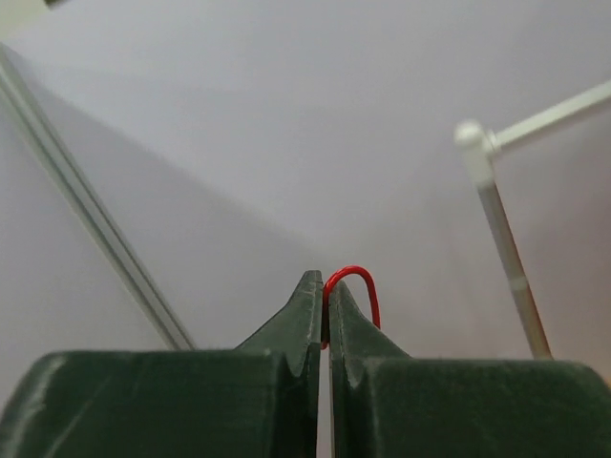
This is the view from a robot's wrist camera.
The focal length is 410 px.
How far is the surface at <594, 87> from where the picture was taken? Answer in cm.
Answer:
Maybe 56.1 cm.
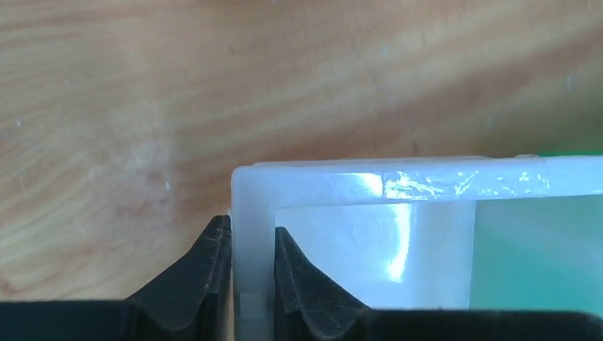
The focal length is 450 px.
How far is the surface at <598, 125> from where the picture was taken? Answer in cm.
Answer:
Maybe 21.2 cm.
